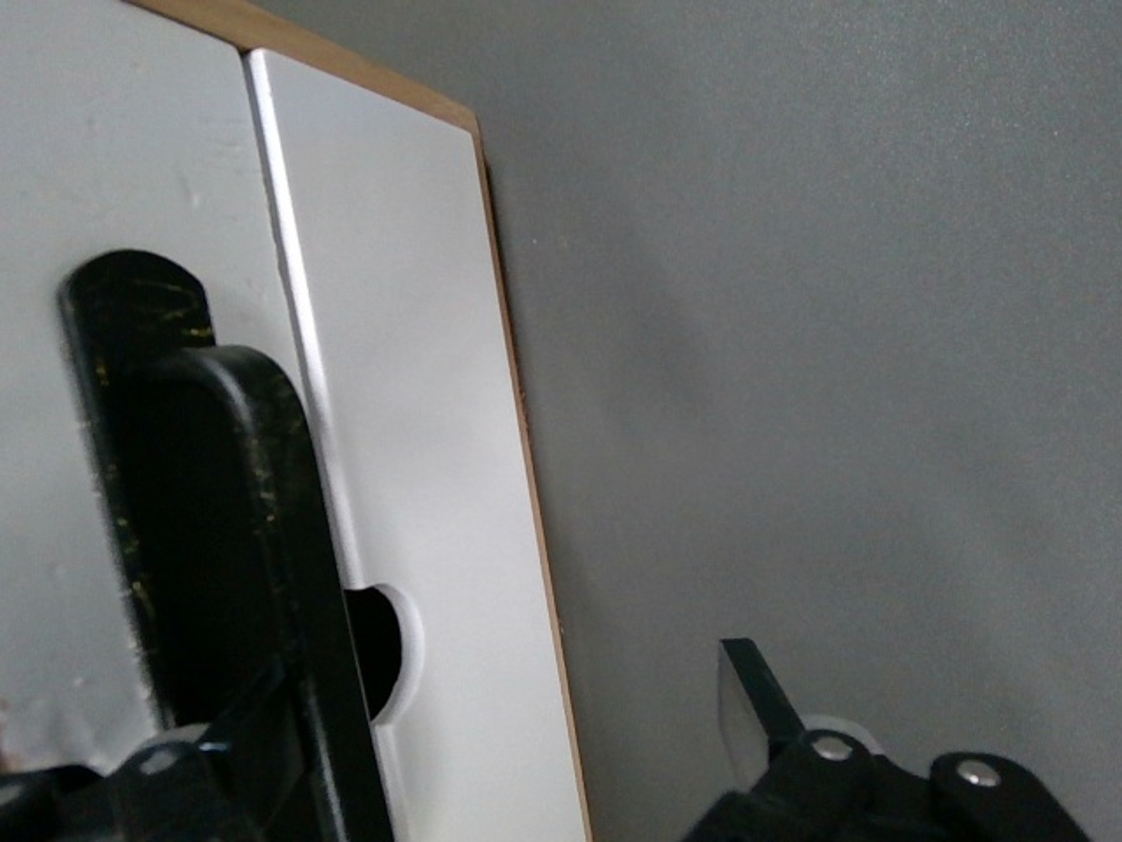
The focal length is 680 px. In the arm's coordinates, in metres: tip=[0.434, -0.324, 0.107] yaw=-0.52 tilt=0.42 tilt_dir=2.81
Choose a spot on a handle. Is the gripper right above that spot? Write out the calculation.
Handle: at (184, 509)
Going straight down, the gripper lands at: (659, 540)
Offset right in the image ≈ -0.049 m
Offset up in the image ≈ 0.051 m
Image right, in the arm's axes = (cos(yaw), sin(yaw)) = (cos(-0.52), sin(-0.52)) = (0.868, -0.497)
Image up, in the arm's axes = (-sin(yaw), cos(yaw)) = (0.497, 0.868)
Move = offset right × image right + offset up × image up = -0.049 × (0.868, -0.497) + 0.051 × (0.497, 0.868) = (-0.017, 0.069) m
New position = tip + move = (0.434, -0.324) + (-0.017, 0.069) = (0.417, -0.255) m
Length of the move = √((-0.017)² + 0.069²) = 0.071 m
Lined up (within 0.02 m)? 0.071 ≥ 0.02, so no
